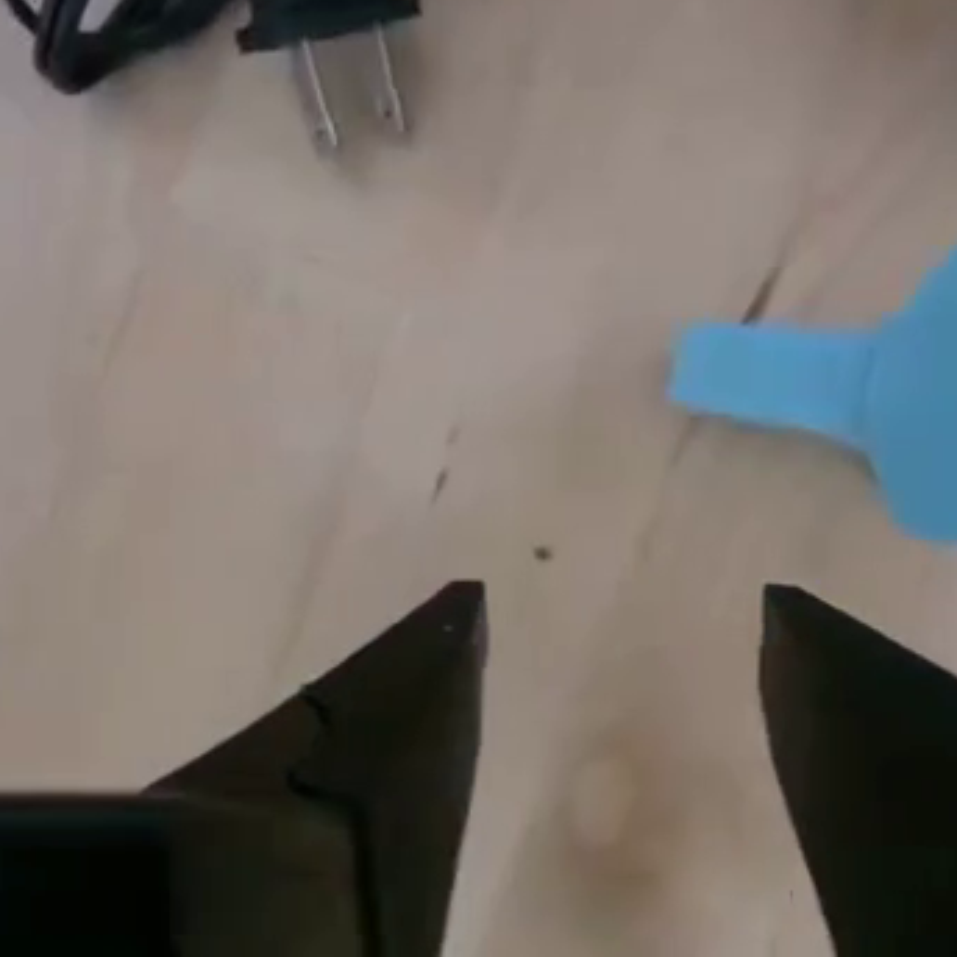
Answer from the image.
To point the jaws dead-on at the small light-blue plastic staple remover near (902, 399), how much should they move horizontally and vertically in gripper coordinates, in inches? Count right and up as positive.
[1.4, 1.0]
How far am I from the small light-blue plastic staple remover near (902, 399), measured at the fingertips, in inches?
1.8
